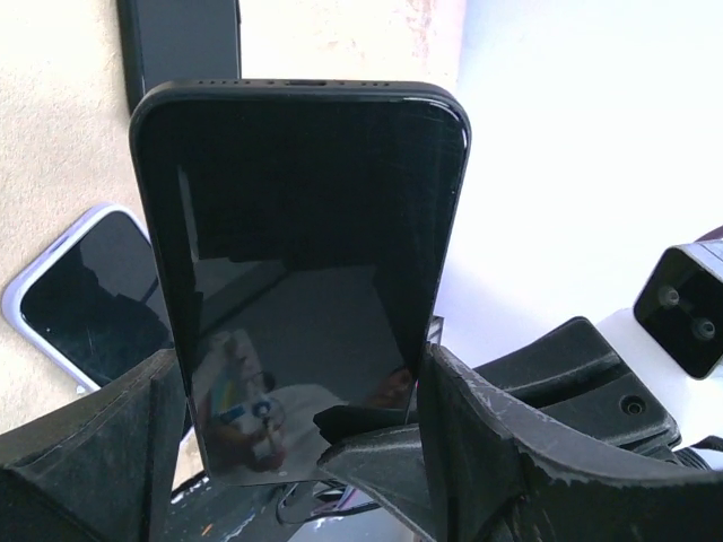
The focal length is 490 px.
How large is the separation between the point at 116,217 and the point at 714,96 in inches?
24.24

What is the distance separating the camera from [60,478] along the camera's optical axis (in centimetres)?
7.2

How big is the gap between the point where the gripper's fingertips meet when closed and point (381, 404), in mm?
28

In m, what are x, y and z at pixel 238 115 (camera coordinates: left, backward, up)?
(0.025, -0.095, 0.031)

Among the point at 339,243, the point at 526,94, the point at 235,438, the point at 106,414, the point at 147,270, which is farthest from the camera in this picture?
the point at 526,94

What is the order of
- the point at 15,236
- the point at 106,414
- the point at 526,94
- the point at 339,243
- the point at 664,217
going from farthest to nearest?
the point at 526,94
the point at 664,217
the point at 15,236
the point at 339,243
the point at 106,414

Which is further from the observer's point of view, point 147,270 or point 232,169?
point 147,270

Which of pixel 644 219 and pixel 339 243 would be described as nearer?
pixel 339 243

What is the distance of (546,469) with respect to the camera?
6.6 cm

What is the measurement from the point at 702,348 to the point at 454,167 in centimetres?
14.5

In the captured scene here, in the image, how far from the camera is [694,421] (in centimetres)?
19.3

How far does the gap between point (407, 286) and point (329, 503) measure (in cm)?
45.8

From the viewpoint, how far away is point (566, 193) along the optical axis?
636 millimetres

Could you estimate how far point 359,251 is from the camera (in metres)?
0.12

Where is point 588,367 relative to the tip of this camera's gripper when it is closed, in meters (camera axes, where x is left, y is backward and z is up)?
(-0.104, -0.045, -0.011)

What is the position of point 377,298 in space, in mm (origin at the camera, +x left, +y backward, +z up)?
(-4, -126, -7)

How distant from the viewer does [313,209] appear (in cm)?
10.9

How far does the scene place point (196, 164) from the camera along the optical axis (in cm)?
9.9

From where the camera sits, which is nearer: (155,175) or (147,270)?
(155,175)

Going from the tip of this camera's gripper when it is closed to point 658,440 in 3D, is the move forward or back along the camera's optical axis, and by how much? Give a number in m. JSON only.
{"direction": "forward", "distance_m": 0.029}

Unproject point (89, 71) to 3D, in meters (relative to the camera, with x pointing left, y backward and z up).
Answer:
(0.127, -0.217, 0.093)

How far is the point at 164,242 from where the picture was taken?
0.357ft

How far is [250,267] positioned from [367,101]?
0.153 feet

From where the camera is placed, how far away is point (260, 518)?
40.6 cm

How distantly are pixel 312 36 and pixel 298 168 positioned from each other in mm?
302

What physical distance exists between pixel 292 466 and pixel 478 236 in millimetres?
583

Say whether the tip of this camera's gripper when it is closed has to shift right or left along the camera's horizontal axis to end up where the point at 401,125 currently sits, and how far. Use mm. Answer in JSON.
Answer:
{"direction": "right", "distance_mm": 25}
